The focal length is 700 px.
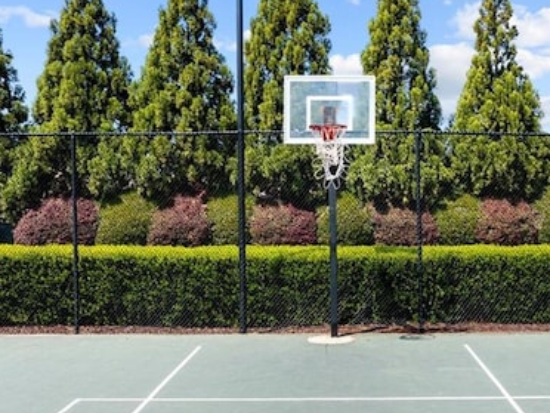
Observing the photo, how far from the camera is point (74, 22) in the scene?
17.3 metres

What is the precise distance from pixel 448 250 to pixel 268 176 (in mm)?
5895

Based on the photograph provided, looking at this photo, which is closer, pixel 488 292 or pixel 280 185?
pixel 488 292

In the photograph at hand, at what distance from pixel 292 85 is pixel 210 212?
5.67 metres

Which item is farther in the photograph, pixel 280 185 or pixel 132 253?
pixel 280 185

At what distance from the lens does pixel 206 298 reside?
11.3 m

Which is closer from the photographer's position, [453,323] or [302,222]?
[453,323]

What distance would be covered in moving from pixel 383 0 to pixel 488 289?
26.6 ft

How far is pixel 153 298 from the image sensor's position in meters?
11.4

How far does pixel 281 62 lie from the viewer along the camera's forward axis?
16493mm

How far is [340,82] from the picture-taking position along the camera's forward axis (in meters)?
10.7

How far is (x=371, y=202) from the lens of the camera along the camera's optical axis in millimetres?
15649

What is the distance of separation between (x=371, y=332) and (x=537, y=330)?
2646 millimetres

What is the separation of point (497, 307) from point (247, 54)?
8927mm

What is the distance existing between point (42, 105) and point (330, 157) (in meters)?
9.44

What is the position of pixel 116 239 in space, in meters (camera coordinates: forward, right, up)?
(16.18, -3.56, -0.75)

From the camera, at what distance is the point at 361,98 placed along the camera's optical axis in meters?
10.7

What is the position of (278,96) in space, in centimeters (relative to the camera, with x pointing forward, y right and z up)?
(1639, 10, 252)

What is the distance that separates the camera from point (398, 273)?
11.0m

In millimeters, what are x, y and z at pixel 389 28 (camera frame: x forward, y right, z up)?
(16086, 2642, 4073)

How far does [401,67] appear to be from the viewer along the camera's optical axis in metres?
16.0
